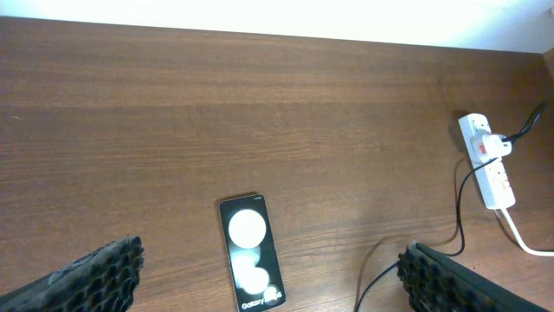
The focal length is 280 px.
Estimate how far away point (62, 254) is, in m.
0.354
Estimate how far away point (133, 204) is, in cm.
39.4
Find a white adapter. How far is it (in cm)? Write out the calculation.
Location: (486, 146)
Edge pixels: (479, 114), (507, 207)
Apparent span = sqrt((507 - 479)^2 + (207 - 114)^2) = 97 px
Physical span: about 20.5 cm
Distance = focal length * physical span / apparent span = 280 * 20.5 / 97 = 59.2 cm
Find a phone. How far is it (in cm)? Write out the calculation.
Location: (245, 220)
Edge pixels: (229, 258), (274, 249)
Apparent span = sqrt((274 - 229)^2 + (258 - 249)^2) = 46 px
Physical span: about 6.8 cm
Distance = focal length * physical span / apparent span = 280 * 6.8 / 46 = 41.4 cm
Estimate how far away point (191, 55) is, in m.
0.486
